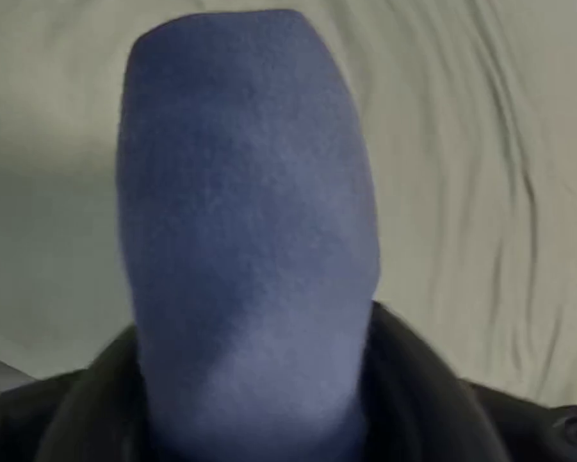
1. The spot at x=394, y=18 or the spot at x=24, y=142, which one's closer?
spot at x=24, y=142
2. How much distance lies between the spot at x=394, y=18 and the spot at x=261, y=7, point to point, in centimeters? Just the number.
13.6
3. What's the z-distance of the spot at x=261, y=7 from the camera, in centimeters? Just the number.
23.1
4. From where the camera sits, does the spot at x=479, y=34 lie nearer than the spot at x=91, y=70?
no
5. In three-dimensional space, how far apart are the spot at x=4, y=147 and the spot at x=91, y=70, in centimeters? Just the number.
7.1
